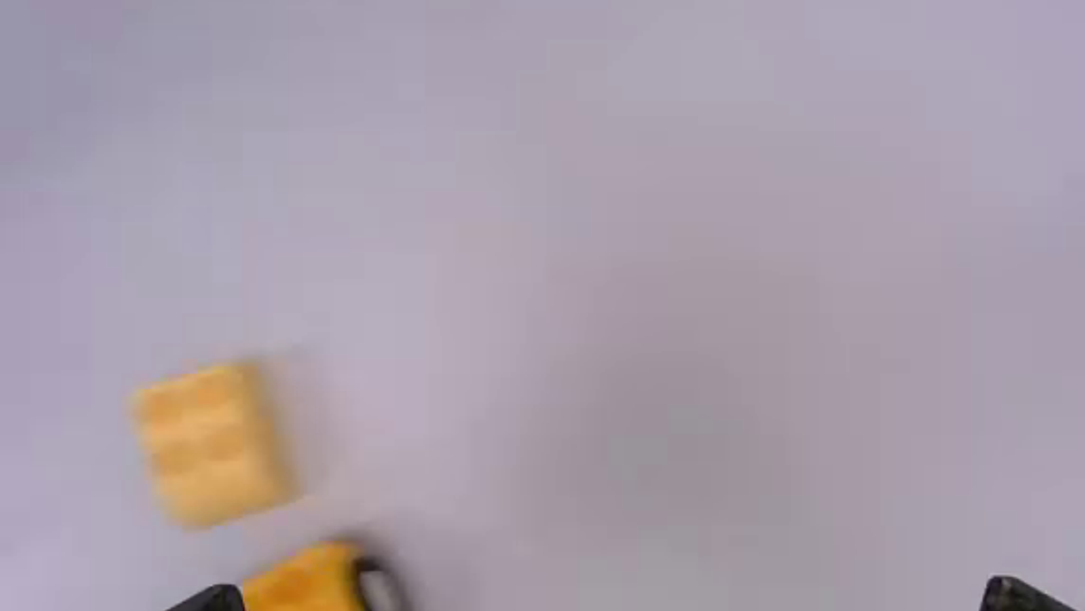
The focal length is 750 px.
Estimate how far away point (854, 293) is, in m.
0.239
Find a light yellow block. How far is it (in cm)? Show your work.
Position in the image: (203, 424)
Opposite edges: (188, 376), (231, 517)
Size in pixels = √((231 - 188)² + (517 - 376)²) = 147 px
Real size ≈ 4.4 cm
Depth = focal length × real size / size in pixels = 750 × 4.4 / 147 = 22.4 cm
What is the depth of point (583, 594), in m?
0.239
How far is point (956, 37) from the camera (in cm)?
23.9
